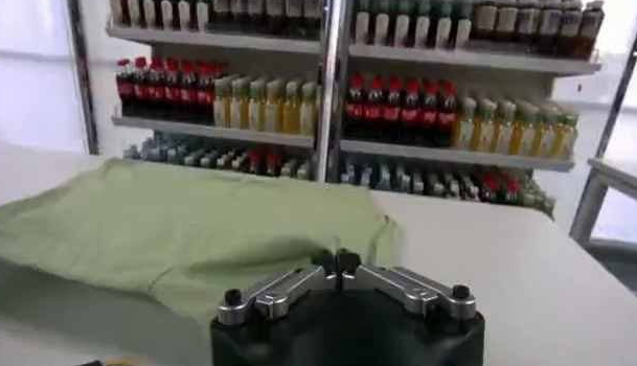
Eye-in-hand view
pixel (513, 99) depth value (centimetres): 141.7
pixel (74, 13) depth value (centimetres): 200.2
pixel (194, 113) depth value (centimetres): 147.3
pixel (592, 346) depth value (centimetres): 32.4
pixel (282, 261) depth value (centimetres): 40.5
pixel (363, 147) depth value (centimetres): 135.3
